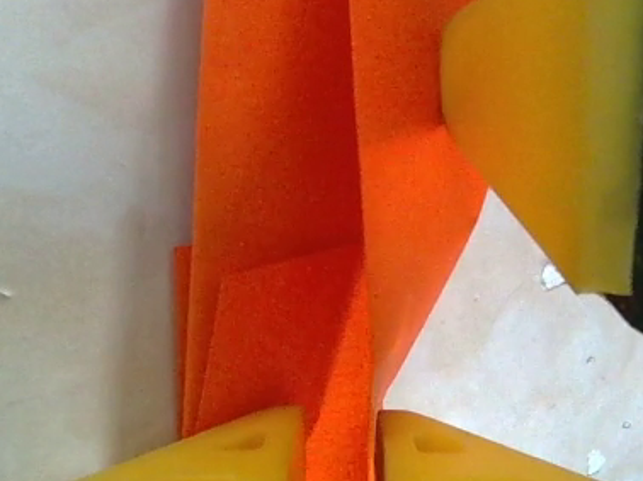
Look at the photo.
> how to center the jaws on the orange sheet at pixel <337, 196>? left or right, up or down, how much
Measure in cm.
0.1 cm left; 3.1 cm up
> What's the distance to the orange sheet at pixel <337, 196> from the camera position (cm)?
~9.3 cm
